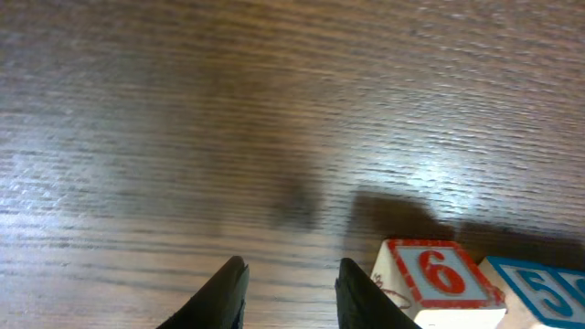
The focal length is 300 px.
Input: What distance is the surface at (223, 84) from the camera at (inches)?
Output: 3.1
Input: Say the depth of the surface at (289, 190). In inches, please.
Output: 3.8
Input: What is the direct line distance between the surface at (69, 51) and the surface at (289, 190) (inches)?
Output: 2.8
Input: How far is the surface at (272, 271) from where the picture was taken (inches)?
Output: 4.5
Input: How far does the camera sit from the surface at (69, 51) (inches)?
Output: 2.9
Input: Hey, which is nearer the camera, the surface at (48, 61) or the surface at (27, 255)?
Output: surface at (48, 61)
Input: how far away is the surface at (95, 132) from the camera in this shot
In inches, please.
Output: 3.3
